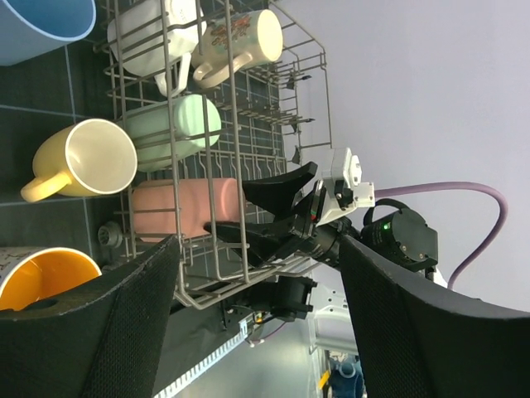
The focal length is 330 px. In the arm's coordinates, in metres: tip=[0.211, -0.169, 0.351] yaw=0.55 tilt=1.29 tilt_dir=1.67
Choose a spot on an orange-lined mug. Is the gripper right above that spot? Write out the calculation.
Orange-lined mug: at (36, 274)
Where the gripper would land: (28, 247)
Error right in the picture ≈ 0.042 m
Error up in the picture ≈ -0.027 m
Picture right, in the arm's axes = (cos(yaw), sin(yaw)) = (cos(0.55), sin(0.55)) = (0.853, 0.523)
Picture up, in the arm's axes = (-sin(yaw), cos(yaw)) = (-0.523, 0.853)
Move = error right × picture right + error up × picture up = 0.042 × (0.853, 0.523) + (-0.027) × (-0.523, 0.853) = (0.050, -0.001) m
Goal = tip + move = (0.211, -0.169) + (0.050, -0.001) = (0.261, -0.170) m
Length of the move = √(0.050² + (-0.001)²) = 0.050 m
Lined up (within 0.02 m)? 0.050 ≥ 0.02, so no
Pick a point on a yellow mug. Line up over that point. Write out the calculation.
Yellow mug: at (87, 159)
Where the gripper would land: (28, 247)
Error right in the picture ≈ 0.077 m
Error up in the picture ≈ 0.109 m
Picture right, in the arm's axes = (cos(yaw), sin(yaw)) = (cos(0.55), sin(0.55)) = (0.853, 0.523)
Picture up, in the arm's axes = (-sin(yaw), cos(yaw)) = (-0.523, 0.853)
Move = error right × picture right + error up × picture up = 0.077 × (0.853, 0.523) + 0.109 × (-0.523, 0.853) = (0.009, 0.133) m
Goal = tip + move = (0.211, -0.169) + (0.009, 0.133) = (0.220, -0.036) m
Length of the move = √(0.009² + 0.133²) = 0.133 m
Lined up before the move (within 0.02 m)? 0.133 ≥ 0.02, so no
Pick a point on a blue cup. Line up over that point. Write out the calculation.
Blue cup: at (52, 24)
Where the gripper would land: (28, 247)
Error right in the picture ≈ 0.006 m
Error up in the picture ≈ 0.230 m
Picture right, in the arm's axes = (cos(yaw), sin(yaw)) = (cos(0.55), sin(0.55)) = (0.853, 0.523)
Picture up, in the arm's axes = (-sin(yaw), cos(yaw)) = (-0.523, 0.853)
Move = error right × picture right + error up × picture up = 0.006 × (0.853, 0.523) + 0.230 × (-0.523, 0.853) = (-0.115, 0.199) m
Goal = tip + move = (0.211, -0.169) + (-0.115, 0.199) = (0.096, 0.030) m
Length of the move = √((-0.115)² + 0.199²) = 0.230 m
Lined up before the move (within 0.02 m)? 0.230 ≥ 0.02, so no
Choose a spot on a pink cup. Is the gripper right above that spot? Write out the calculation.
Pink cup: at (153, 195)
Where the gripper would land: (28, 247)
Error right in the picture ≈ 0.126 m
Error up in the picture ≈ 0.066 m
Picture right, in the arm's axes = (cos(yaw), sin(yaw)) = (cos(0.55), sin(0.55)) = (0.853, 0.523)
Picture up, in the arm's axes = (-sin(yaw), cos(yaw)) = (-0.523, 0.853)
Move = error right × picture right + error up × picture up = 0.126 × (0.853, 0.523) + 0.066 × (-0.523, 0.853) = (0.073, 0.122) m
Goal = tip + move = (0.211, -0.169) + (0.073, 0.122) = (0.284, -0.047) m
Length of the move = √(0.073² + 0.122²) = 0.142 m
Lined up (within 0.02 m)? 0.142 ≥ 0.02, so no
